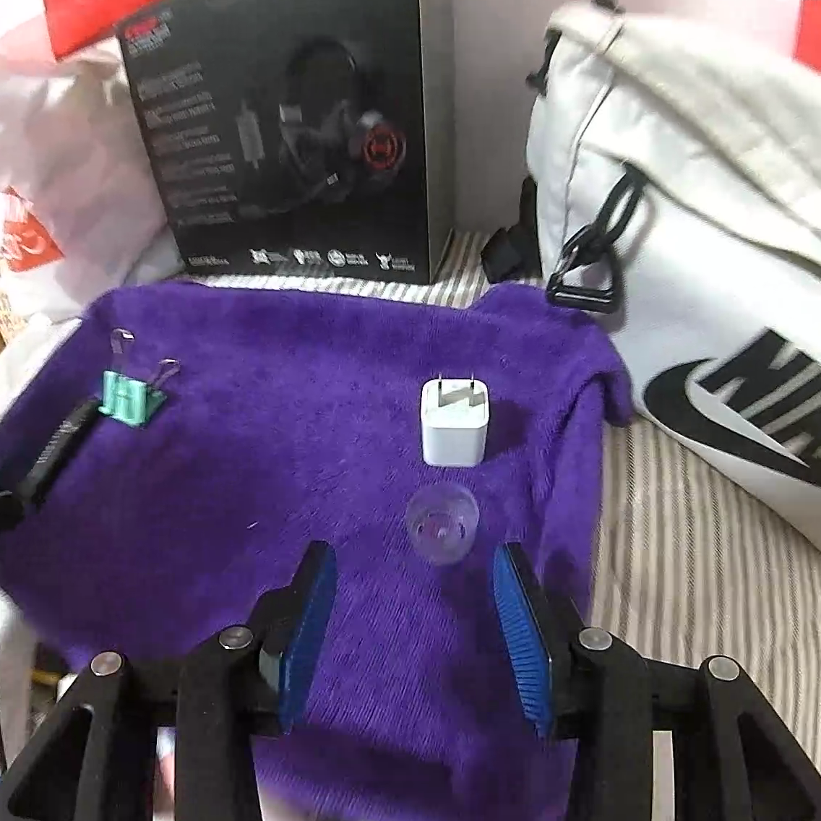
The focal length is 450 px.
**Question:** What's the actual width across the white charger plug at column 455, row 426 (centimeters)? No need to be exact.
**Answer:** approx. 3 centimeters

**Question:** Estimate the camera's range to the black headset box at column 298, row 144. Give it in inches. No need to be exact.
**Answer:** approx. 9 inches

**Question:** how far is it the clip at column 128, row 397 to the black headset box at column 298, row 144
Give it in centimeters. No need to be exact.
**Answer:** approx. 18 centimeters

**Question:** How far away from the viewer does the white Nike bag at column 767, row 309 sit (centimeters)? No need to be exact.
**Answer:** approx. 12 centimeters

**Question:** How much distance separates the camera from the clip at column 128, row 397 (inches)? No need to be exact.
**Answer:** approx. 9 inches

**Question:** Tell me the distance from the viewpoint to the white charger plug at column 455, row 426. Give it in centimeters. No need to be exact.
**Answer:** approx. 17 centimeters

